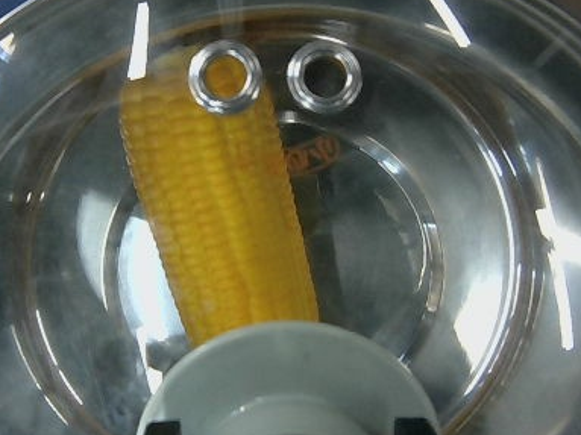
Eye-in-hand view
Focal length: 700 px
> How far do you reckon point <240, 8> is from point <275, 231> (centimetres)? Tell me briefly.
Roughly 7 centimeters.
> How far does point <425, 281> lie from the point of view of this shot (centimetres)? Tell me briefly.
29 centimeters from the camera.
> Report the depth value at point <275, 231>. [centimetres] Tell me briefly.
Somewhere near 22 centimeters.
> How far back from the lens is point <222, 219> (centimetres)? Tell me briefly.
22 centimeters, roughly.
> distance from camera to point <536, 123> (centimetres)? Tell me briefly.
Its depth is about 21 centimeters.
